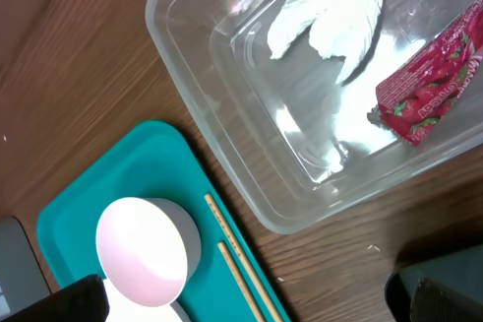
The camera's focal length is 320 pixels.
- If a vertical line through the gripper splits the frame and I delete the piece holding the white tissue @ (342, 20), is it the right or left piece that gets deleted?
- Right.
- Counting pixel columns from the left edge, does the white tissue come after the middle column?
- Yes.
